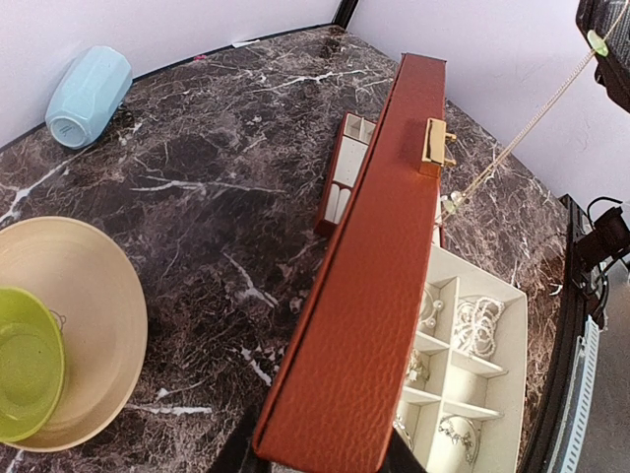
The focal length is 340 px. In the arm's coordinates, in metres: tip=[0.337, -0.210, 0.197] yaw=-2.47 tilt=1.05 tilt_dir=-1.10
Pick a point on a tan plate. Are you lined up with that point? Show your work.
Tan plate: pixel (60, 258)
Where the gripper would land if lowered vertically: (314, 417)
Error right in the image ≈ -0.179 m
Error up in the image ≈ 0.118 m
Image right, in the arm's axes = (cos(yaw), sin(yaw)) = (cos(-2.47), sin(-2.47)) = (-0.783, -0.622)
Image up, in the arm's axes = (-sin(yaw), cos(yaw)) = (0.622, -0.783)
Move = error right × image right + error up × image up = -0.179 × (-0.783, -0.622) + 0.118 × (0.622, -0.783) = (0.214, 0.019) m
Target = tip + move = (0.337, -0.210) + (0.214, 0.019) = (0.551, -0.191) m
Length of the move = √(0.214² + 0.019²) = 0.215 m
Lined up (within 0.02 m)? 0.215 ≥ 0.02, so no
